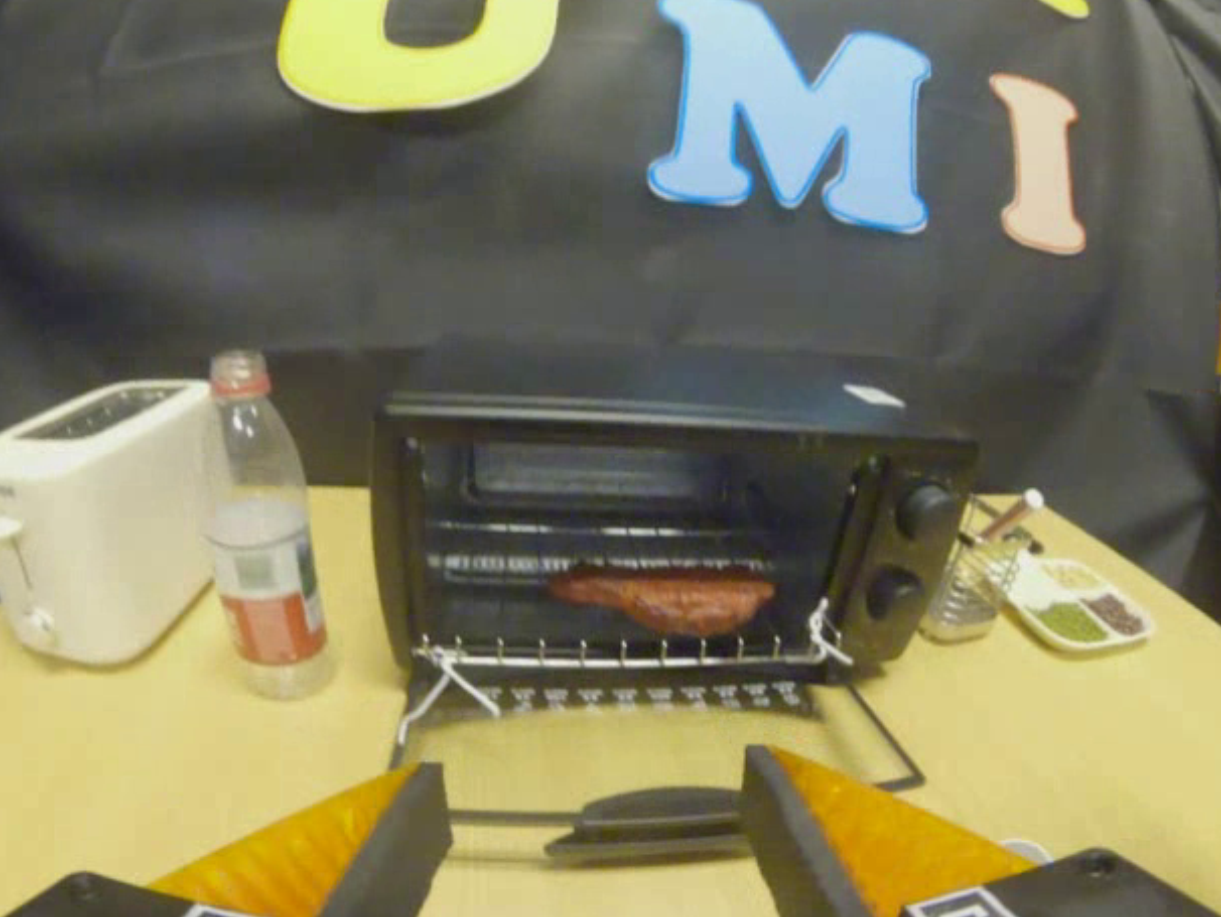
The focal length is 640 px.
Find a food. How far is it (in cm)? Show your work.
Location: (700, 597)
Edges: (558, 599), (766, 602)
Size in pixels = sqrt((766 - 558)^2 + (602 - 599)^2) = 208 px
Real size: about 13.1 cm
Depth = focal length * real size / size in pixels = 640 * 13.1 / 208 = 40.3 cm
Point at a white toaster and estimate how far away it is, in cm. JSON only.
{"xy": [81, 486], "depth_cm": 33.9}
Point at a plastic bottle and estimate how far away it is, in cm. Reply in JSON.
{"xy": [252, 462], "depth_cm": 32.9}
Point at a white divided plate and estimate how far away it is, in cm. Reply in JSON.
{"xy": [1058, 583], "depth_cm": 51.4}
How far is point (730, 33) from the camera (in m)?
0.55
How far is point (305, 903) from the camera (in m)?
0.08
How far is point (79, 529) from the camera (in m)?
0.34
